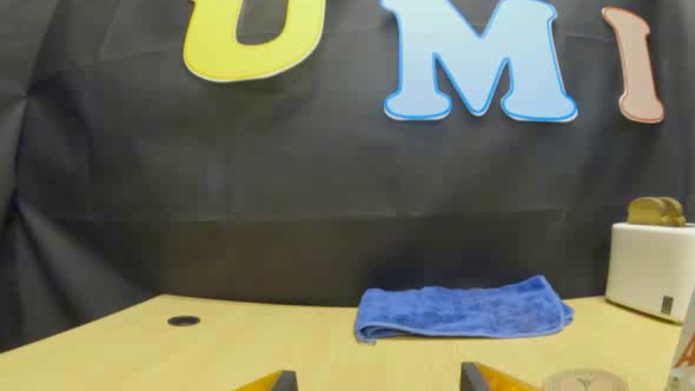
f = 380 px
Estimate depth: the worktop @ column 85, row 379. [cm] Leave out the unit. 29.7
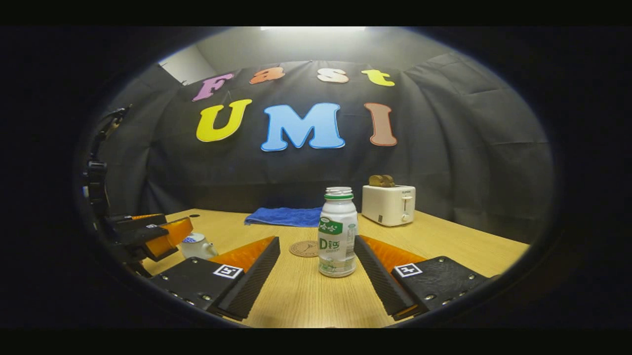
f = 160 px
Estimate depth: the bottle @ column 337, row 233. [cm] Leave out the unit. 20.5
